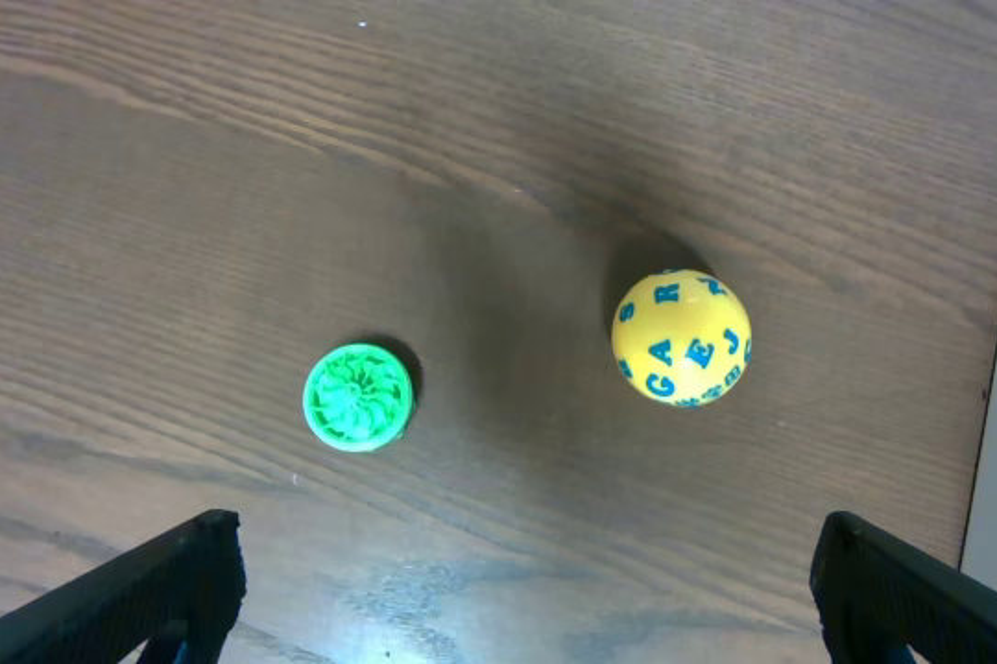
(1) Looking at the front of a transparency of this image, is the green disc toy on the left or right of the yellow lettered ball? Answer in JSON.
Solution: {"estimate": "left"}
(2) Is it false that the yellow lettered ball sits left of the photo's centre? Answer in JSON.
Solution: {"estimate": "yes"}
